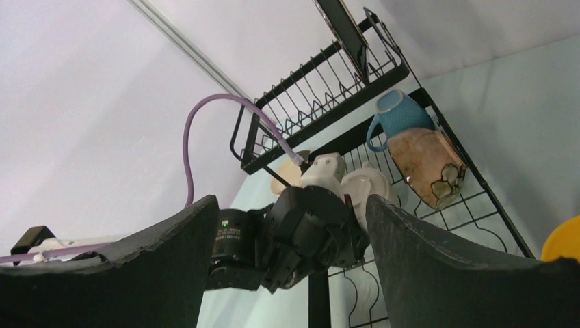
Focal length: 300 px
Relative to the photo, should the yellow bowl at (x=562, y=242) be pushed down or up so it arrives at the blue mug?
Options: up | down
up

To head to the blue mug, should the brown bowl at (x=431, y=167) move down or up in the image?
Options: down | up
up

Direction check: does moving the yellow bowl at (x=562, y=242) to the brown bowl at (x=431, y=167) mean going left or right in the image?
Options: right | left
left

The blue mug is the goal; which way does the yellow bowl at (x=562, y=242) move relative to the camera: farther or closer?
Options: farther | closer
farther

